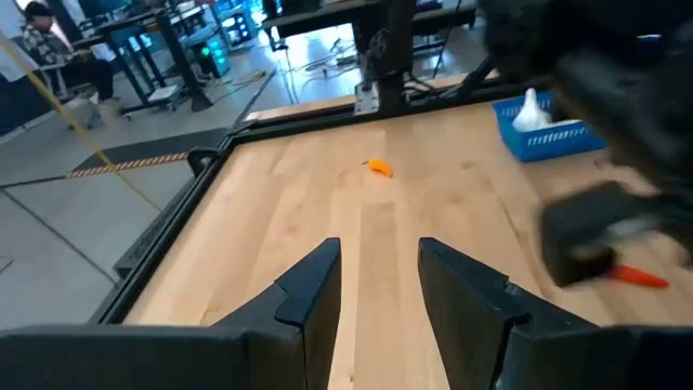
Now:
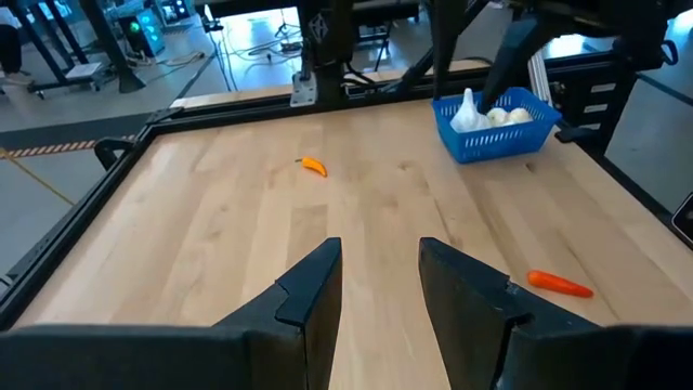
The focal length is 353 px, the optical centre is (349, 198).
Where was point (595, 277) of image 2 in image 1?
[670, 269]
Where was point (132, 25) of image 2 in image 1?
[203, 50]
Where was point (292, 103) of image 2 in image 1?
[357, 111]
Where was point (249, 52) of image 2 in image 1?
[306, 68]
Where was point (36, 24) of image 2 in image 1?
[125, 55]
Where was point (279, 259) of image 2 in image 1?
[353, 251]
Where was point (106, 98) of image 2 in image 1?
[181, 116]
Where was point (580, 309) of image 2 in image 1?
[653, 299]
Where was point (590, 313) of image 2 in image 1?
[664, 304]
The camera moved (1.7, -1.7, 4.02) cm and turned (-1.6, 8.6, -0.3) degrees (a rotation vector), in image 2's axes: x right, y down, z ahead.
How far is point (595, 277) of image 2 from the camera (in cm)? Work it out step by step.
Match in image 1: (670, 269)
Lens distortion: small
Corrected for the turn = (670, 269) rotated by (1.6, -8.6, 0.3) degrees = (583, 253)
Shift in y = 253 − 277 = -24 px
Pixels from centre = 253 − 198 = 55 px
Depth = (focal length × move down − pixels from centre × move ahead) ÷ shift = (353 × (-1.7) − 55 × 4.02) ÷ (-24) = (-600.1 − 221.1) ÷ (-24) = -821.2 ÷ (-24) = 34.2 cm
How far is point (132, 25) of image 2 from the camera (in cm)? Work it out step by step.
Match in image 1: (203, 50)
Lens distortion: small
Corrected for the turn = (203, 50) rotated by (1.6, -8.6, 0.3) degrees = (135, 25)
Shift in x = 135 − 132 = 3 px, too small to triangulate
Depth ≈ 374.1 cm
